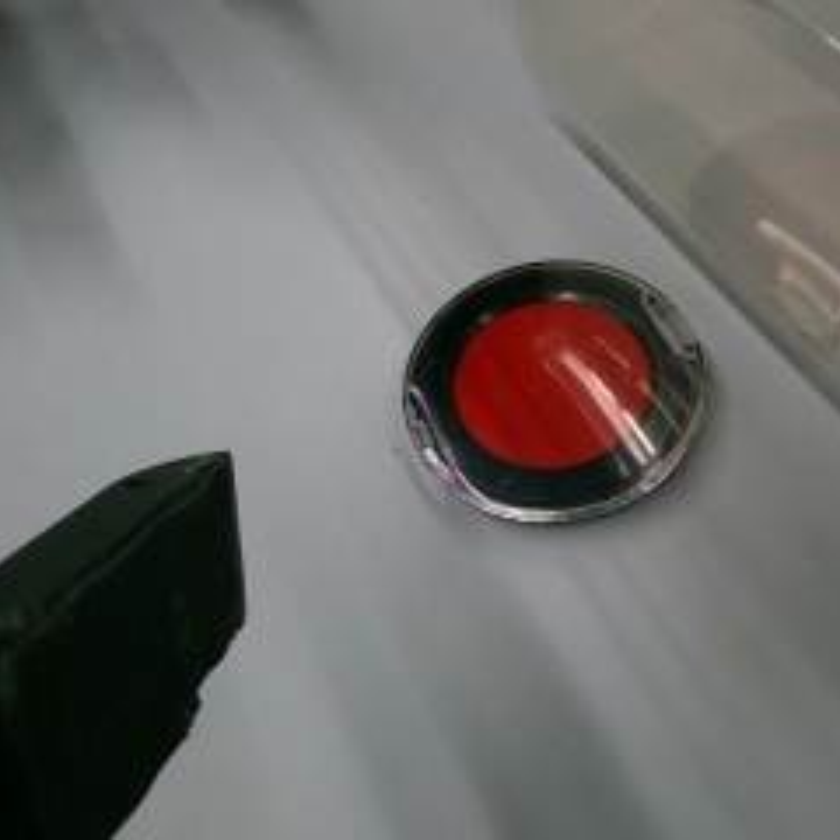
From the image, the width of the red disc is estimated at 0.04m.
